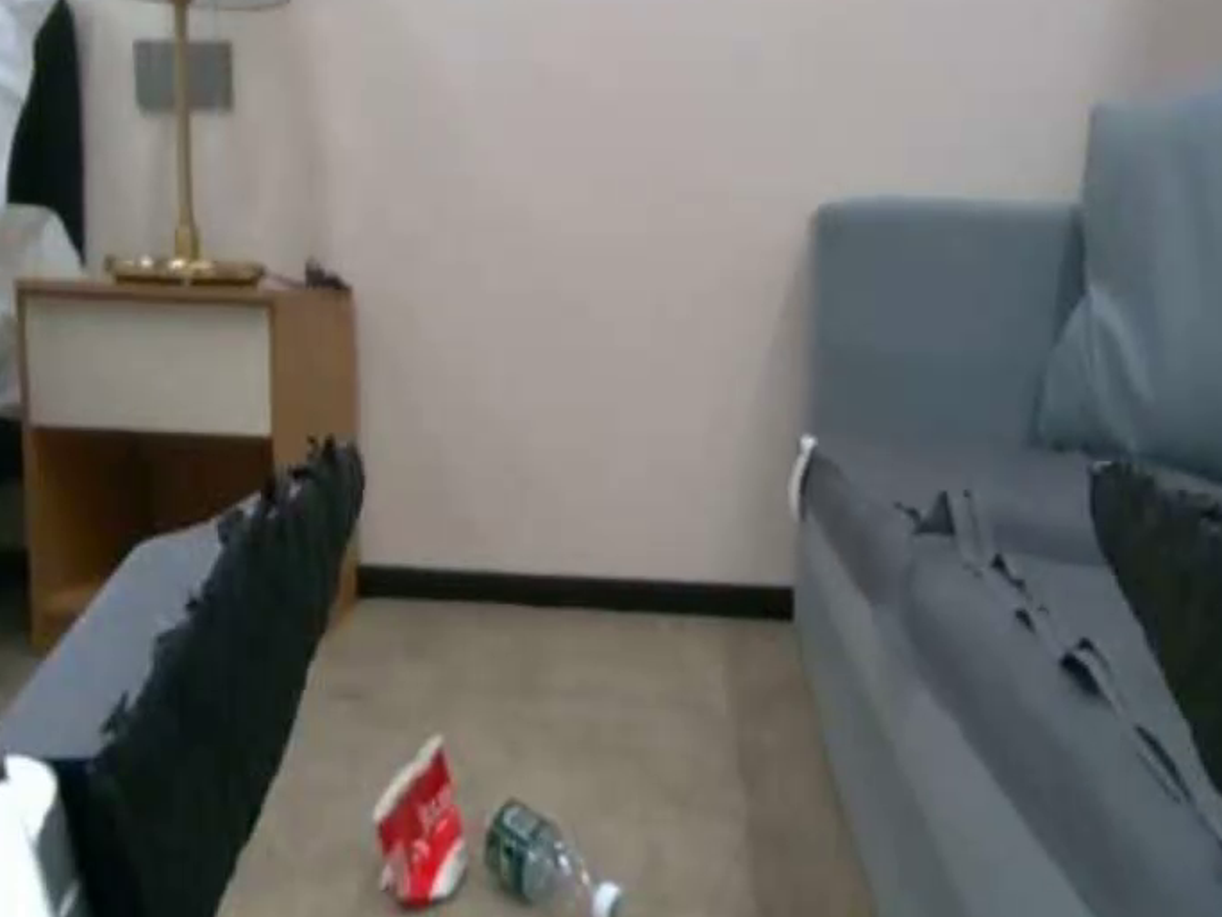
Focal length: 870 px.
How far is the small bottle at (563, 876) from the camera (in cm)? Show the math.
Real size: about 15.2 cm
Edges: (488, 831), (620, 910)
Size in the image = sqrt((620 - 488)^2 + (910 - 831)^2) = 154 px
Depth = focal length * real size / size in the image = 870 * 15.2 / 154 = 85.9 cm
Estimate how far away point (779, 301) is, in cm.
159.1
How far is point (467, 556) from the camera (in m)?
1.656
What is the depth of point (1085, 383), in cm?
128.0
